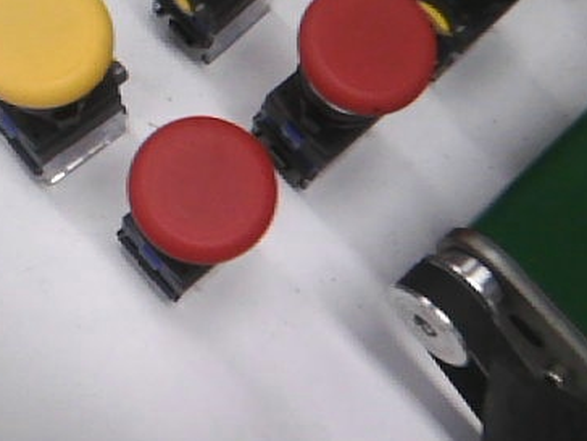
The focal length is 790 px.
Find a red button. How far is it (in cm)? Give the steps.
Position in the image: (200, 178)
Endpoints: (135, 157), (268, 223)
Size in pixels = √((268 − 135)² + (223 − 157)²) = 148 px
Real size ≈ 3.7 cm
Distance = focal length × real size / size in pixels = 790 × 3.7 / 148 = 19.8 cm
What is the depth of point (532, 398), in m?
0.10
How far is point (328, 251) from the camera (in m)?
0.28
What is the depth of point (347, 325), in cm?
27.2
